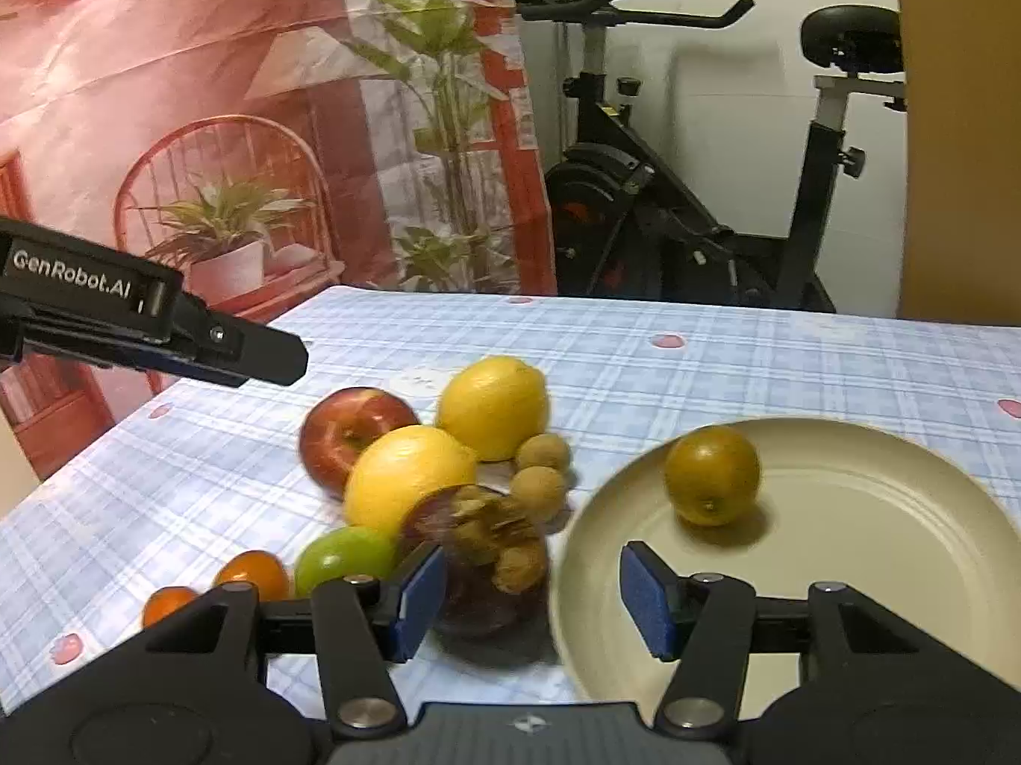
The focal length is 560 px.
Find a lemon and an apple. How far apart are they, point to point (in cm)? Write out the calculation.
Lemon: at (497, 404), depth ≈ 28.1 cm
Apple: at (348, 420), depth ≈ 27.3 cm
Offset across the image ≈ 7.6 cm
Depth offset = 28.1 − 27.3 = 0.8 cm
Distance = √(offset across the image² + depth offset²) = √(7.6² + 0.8²) = 7.6 cm
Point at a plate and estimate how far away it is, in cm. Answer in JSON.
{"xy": [858, 505], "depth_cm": 22.1}
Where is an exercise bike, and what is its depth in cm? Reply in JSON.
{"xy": [634, 233], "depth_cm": 117.0}
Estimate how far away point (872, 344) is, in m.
0.363
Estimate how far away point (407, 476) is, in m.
0.230
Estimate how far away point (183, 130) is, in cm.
71.8
